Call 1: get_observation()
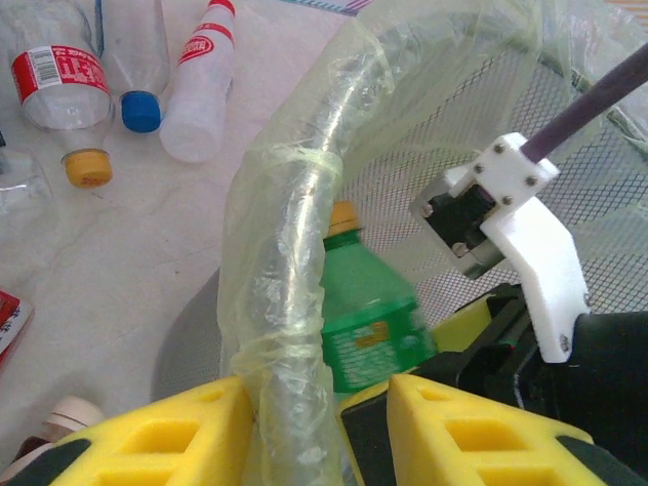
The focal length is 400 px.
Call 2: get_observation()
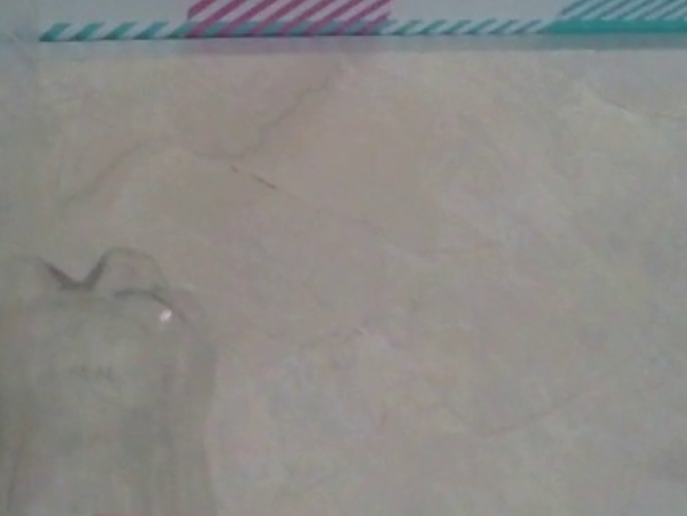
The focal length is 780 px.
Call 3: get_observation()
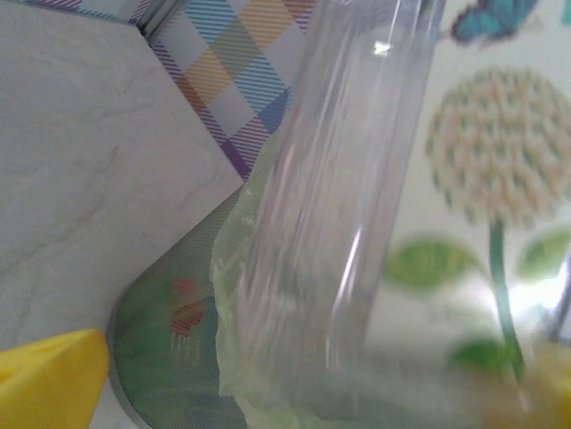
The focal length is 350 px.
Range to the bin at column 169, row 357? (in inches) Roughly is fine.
12 inches

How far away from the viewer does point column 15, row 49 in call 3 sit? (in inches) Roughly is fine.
18 inches

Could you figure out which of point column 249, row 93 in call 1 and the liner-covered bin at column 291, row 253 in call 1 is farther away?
Point column 249, row 93 in call 1

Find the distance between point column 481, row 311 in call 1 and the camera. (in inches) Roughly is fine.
8 inches

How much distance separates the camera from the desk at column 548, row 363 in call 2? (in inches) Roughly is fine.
11 inches

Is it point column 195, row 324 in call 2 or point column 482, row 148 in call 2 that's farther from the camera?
Point column 482, row 148 in call 2

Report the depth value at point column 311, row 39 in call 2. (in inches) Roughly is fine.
13 inches

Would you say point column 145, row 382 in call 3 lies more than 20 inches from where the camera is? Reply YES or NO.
NO

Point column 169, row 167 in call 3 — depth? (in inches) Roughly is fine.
22 inches

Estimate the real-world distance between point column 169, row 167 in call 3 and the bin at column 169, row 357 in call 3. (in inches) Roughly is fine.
14 inches

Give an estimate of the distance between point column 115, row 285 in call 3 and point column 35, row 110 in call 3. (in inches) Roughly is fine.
10 inches

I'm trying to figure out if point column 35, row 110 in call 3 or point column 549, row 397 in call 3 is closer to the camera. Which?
Point column 549, row 397 in call 3

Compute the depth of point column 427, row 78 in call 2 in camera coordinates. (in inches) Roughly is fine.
13 inches

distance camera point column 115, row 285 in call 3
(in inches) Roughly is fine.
16 inches

